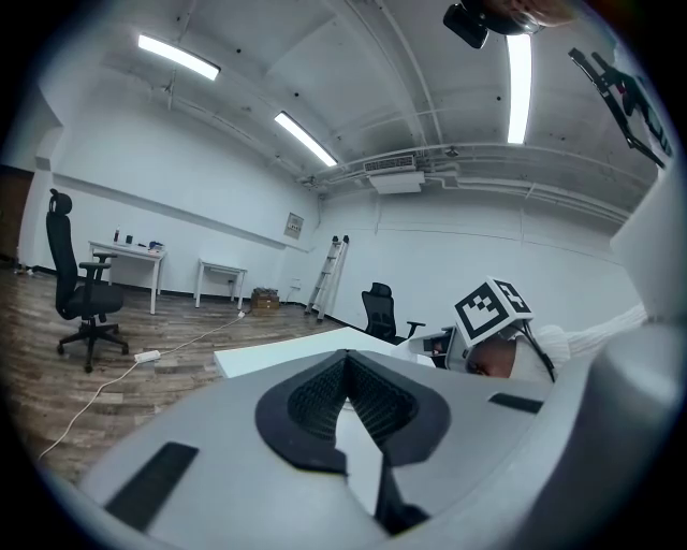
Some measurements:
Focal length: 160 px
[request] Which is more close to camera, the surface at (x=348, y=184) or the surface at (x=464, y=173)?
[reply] the surface at (x=464, y=173)
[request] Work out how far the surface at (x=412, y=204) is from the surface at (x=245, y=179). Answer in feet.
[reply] approx. 10.4 ft
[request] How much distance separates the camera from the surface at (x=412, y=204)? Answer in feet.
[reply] approx. 9.0 ft
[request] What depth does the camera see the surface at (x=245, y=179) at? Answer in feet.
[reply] approx. 8.3 ft
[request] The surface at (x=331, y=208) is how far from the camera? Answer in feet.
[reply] approx. 12.8 ft
